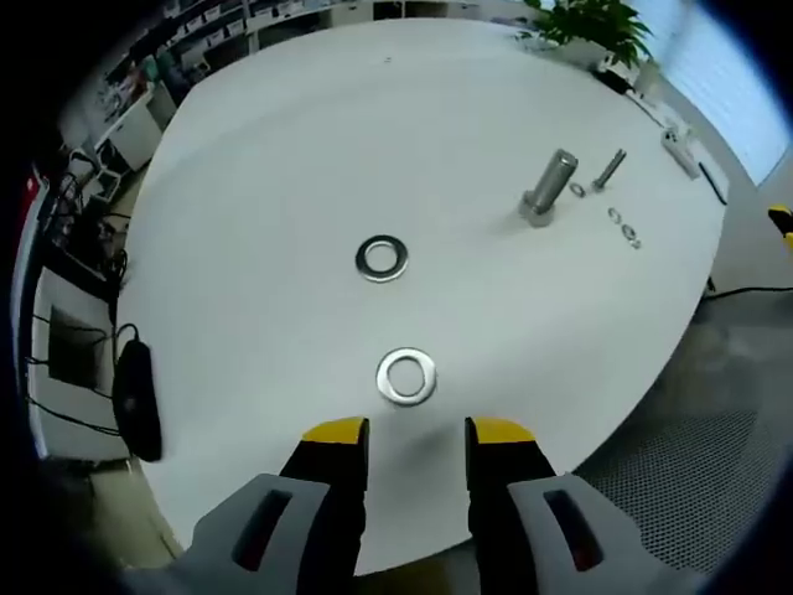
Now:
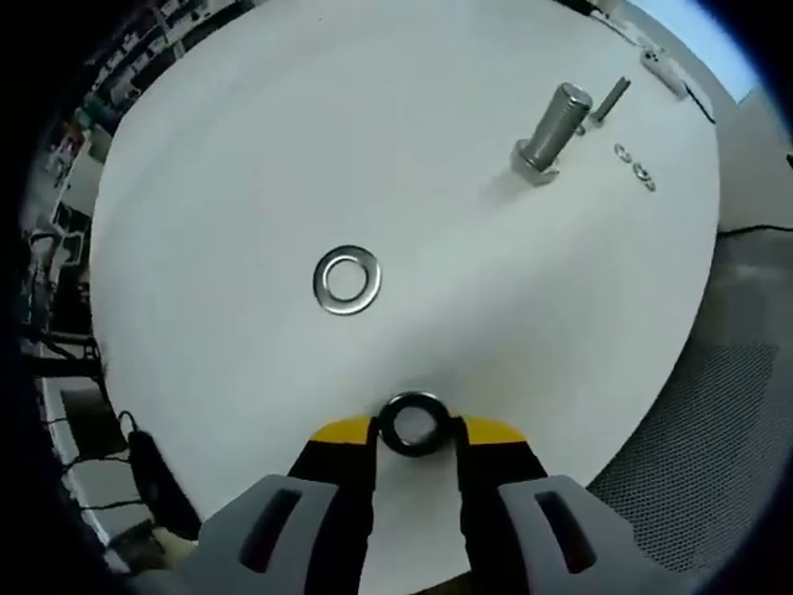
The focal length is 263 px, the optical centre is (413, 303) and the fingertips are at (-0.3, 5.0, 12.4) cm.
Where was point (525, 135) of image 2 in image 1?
[532, 187]
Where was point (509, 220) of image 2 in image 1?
[507, 247]
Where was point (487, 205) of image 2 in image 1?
[493, 233]
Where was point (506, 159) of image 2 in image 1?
[514, 204]
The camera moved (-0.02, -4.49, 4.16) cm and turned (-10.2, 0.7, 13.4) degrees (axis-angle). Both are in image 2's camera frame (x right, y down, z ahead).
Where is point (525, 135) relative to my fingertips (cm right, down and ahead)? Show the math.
Same point in image 1: (532, 187)
Lens distortion: too large to triangulate
Depth ~ 14.9 cm
Right of the camera ~ 8.1 cm
Down from the camera ~ -12.1 cm
From the fingertips = (right, down, depth) - fingertips = (8.1, -12.1, 14.9) - (-0.3, 5.0, 12.4) = (8.4, -17.1, 2.5) cm
Between the fingers? no
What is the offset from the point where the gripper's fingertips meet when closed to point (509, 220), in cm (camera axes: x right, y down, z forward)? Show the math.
Same point in image 1: (507, 247)
Lens distortion: small
Without the rotation = (507, 247) rotated by (10.2, -0.7, -13.4) degrees = (487, 175)
Parallax in y = 175 - 220 = -45 px
Pixels from centre = 175 - 303 = -128 px
Depth = (focal length * move down - pixels from centre * move ahead) / parallax = (263 * (-4.49) - (-128) * 4.16) / (-45) = (-1180.87 - (-532.48)) / (-45) = -648.39 / (-45) = 14.4 cm
Right of the camera ~ 5.7 cm
Down from the camera ~ -5.0 cm
From the fingertips = (right, down, depth) - fingertips = (5.7, -5.0, 14.4) - (-0.3, 5.0, 12.4) = (6.0, -10.0, 2.0) cm
Between the fingers? no
